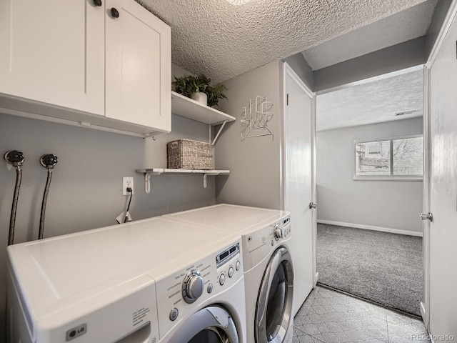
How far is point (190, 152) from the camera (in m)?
1.505
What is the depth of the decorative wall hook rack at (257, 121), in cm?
168.0
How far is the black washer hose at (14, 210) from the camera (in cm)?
87.0
